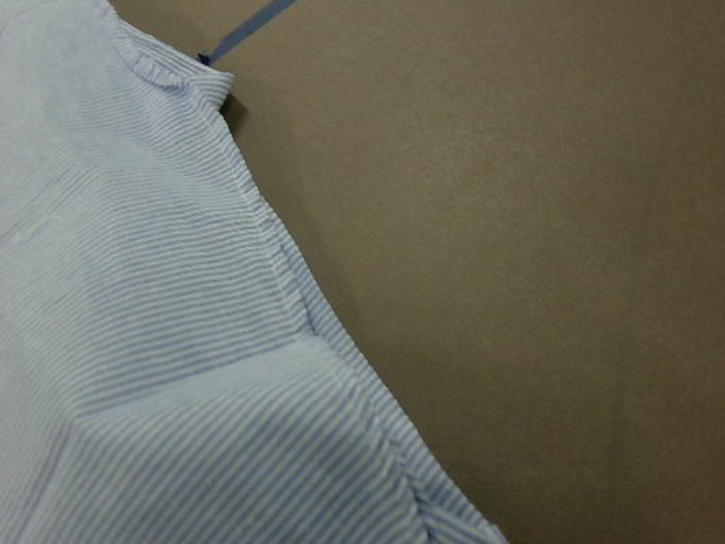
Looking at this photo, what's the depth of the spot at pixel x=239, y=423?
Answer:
The distance from the camera to the spot at pixel x=239, y=423 is 0.161 metres.
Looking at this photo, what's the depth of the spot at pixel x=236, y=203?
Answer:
The distance from the camera to the spot at pixel x=236, y=203 is 0.223 metres.
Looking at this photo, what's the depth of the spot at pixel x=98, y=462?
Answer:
The distance from the camera to the spot at pixel x=98, y=462 is 0.162 metres.
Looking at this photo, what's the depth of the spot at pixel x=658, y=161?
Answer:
The distance from the camera to the spot at pixel x=658, y=161 is 0.191 metres.
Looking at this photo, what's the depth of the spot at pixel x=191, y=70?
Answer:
The distance from the camera to the spot at pixel x=191, y=70 is 0.275 metres.
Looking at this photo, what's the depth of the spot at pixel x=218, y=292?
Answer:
The distance from the camera to the spot at pixel x=218, y=292 is 0.195 metres.
